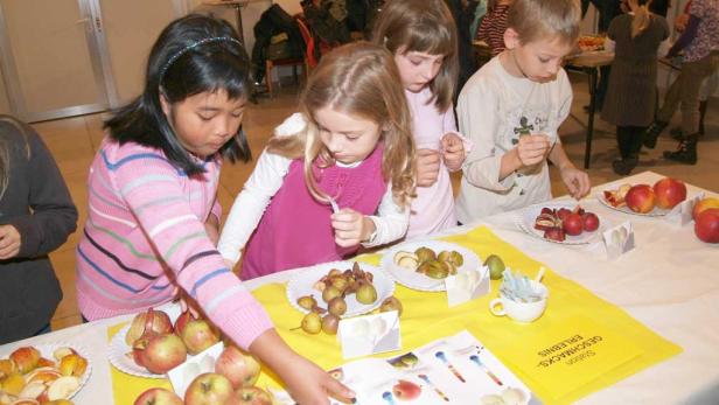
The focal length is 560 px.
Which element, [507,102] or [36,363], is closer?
[36,363]

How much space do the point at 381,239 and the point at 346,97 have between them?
0.46 meters

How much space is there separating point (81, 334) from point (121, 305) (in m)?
0.20

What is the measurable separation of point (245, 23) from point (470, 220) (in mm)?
6288

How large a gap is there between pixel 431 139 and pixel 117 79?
616cm

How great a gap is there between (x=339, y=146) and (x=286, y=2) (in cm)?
682

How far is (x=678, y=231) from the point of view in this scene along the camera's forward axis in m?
1.78

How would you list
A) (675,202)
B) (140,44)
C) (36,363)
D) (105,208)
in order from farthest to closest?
(140,44), (675,202), (105,208), (36,363)

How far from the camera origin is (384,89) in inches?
57.8

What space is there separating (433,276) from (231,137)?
66 cm

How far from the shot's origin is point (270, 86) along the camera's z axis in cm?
726

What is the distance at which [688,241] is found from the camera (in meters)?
1.72

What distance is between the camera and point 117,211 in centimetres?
144

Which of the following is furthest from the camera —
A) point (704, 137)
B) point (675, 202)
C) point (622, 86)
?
point (704, 137)

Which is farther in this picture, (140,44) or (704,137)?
(140,44)

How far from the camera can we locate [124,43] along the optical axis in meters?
6.89

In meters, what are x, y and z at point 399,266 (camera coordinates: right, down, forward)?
(0.11, 0.18, 1.60)

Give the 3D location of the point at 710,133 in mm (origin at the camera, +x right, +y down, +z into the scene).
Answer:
(3428, -673, 5504)

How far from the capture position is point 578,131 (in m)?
5.73

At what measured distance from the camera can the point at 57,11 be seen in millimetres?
6453

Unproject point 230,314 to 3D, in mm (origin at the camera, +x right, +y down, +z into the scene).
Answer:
(-253, 219, 1103)

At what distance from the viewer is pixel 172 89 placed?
1262 millimetres

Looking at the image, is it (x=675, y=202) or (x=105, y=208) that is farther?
(x=675, y=202)
